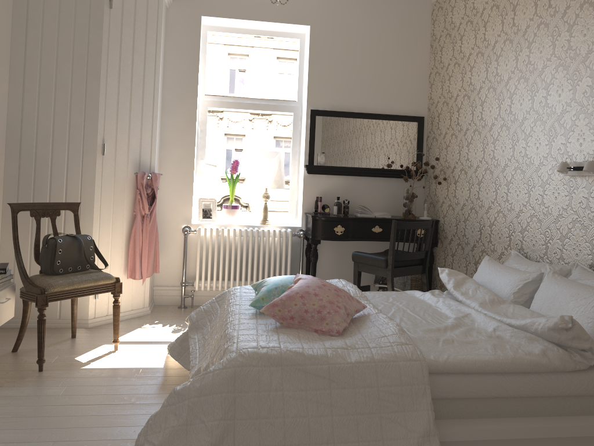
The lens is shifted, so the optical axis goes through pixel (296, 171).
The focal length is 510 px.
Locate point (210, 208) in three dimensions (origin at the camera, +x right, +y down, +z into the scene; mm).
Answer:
(-758, 321, 4476)

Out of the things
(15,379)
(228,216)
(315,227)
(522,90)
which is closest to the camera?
(15,379)

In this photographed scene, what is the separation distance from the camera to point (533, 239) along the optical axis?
3038 millimetres

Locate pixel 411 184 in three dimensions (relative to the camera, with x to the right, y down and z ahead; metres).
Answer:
(1.05, 0.12, 4.67)

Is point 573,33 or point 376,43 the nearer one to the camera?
point 573,33

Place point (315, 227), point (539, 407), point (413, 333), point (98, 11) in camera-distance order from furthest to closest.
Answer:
point (315, 227) → point (98, 11) → point (413, 333) → point (539, 407)

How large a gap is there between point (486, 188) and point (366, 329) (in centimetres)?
193

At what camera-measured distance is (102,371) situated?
284 cm

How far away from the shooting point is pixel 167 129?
4.35 meters

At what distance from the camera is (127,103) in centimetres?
383

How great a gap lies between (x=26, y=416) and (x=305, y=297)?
4.54 feet

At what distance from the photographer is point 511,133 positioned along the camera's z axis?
3316 mm

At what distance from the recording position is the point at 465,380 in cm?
187

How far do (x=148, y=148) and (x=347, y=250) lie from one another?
75.6 inches

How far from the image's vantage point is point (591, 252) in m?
2.56

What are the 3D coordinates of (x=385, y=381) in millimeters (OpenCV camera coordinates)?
(302, 715, 1745)

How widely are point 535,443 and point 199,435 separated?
1.21 m

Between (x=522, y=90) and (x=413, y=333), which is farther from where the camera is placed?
(x=522, y=90)

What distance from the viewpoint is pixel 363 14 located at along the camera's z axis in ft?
15.2

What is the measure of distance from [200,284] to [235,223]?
1.98 feet

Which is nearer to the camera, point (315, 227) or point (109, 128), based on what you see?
point (109, 128)

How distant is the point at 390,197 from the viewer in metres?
4.64

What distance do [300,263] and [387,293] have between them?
1546 millimetres
